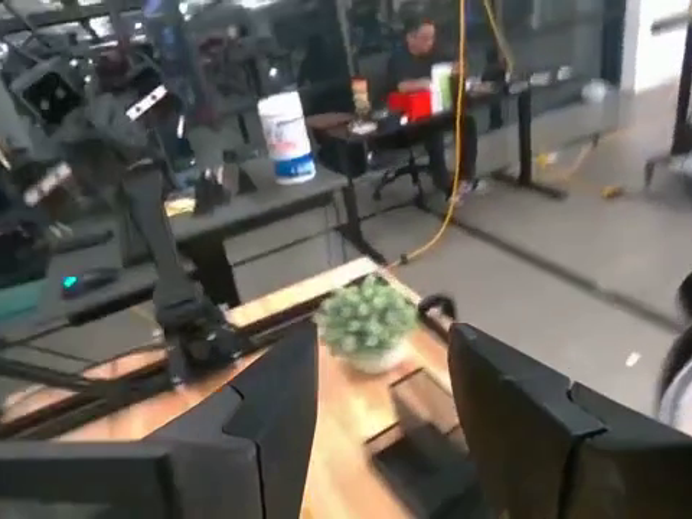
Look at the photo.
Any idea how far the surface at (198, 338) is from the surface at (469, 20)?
3.19 meters
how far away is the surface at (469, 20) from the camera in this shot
3.21 meters
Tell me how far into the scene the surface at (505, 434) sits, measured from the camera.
0.08 meters
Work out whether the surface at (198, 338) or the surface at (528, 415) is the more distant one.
The surface at (198, 338)
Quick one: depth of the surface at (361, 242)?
2.99 meters
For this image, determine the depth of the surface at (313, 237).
3.21 meters
